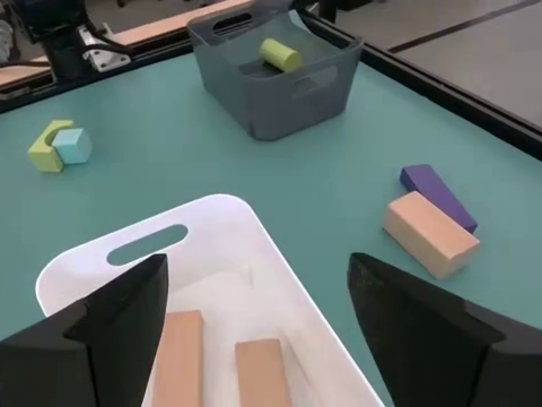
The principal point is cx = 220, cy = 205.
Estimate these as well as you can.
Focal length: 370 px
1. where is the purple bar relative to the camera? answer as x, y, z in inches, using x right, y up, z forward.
(7.1, 0.5, 12.0)
